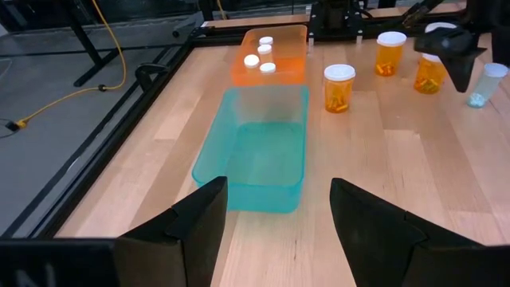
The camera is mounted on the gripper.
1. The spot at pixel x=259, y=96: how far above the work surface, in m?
approximately 0.049 meters
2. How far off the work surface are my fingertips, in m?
approximately 0.196 meters
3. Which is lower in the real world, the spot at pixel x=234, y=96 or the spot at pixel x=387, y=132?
the spot at pixel x=387, y=132
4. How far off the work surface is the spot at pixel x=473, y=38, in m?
approximately 0.120 meters
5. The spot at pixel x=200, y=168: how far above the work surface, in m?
approximately 0.054 meters
